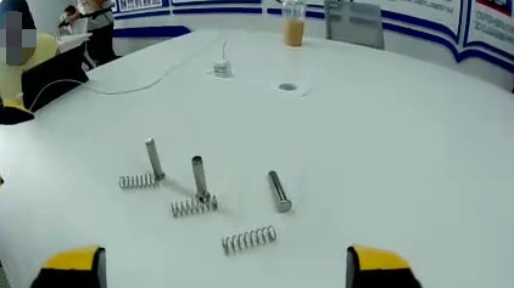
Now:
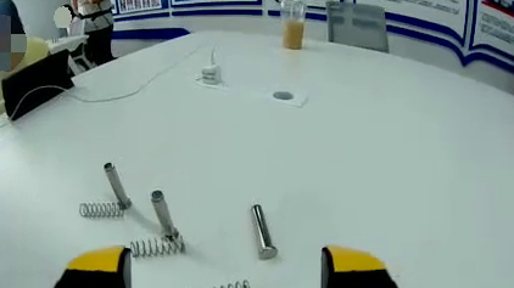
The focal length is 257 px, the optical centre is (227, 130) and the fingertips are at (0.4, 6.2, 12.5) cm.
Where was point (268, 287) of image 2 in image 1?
[287, 233]
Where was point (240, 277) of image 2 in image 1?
[266, 224]
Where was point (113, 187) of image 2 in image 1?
[151, 160]
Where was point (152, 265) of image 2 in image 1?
[190, 220]
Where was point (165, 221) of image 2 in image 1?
[199, 185]
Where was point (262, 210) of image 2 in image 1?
[277, 175]
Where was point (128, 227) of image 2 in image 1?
[164, 194]
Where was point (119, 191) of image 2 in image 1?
[156, 164]
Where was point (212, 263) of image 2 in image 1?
[240, 216]
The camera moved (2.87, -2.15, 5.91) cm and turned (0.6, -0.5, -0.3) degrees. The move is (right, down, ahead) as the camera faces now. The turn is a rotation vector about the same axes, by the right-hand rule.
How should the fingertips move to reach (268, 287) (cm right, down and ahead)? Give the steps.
In image 1: (287, 233)
Lens distortion: too large to triangulate
Depth by eye ≈ 18.0 cm
Right of the camera ≈ 3.4 cm
Down from the camera ≈ 12.9 cm
Offset = (right, down, depth) - fingertips = (3.4, 12.9, 18.0) - (0.4, 6.2, 12.5) = (3.0, 6.7, 5.5) cm
Between the fingers? no
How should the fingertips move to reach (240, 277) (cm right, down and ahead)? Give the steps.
In image 1: (266, 224)
Lens distortion: too large to triangulate
Depth by eye ≈ 19.0 cm
Right of the camera ≈ 1.1 cm
Down from the camera ≈ 12.4 cm
Offset = (right, down, depth) - fingertips = (1.1, 12.4, 19.0) - (0.4, 6.2, 12.5) = (0.7, 6.2, 6.5) cm
Between the fingers? no
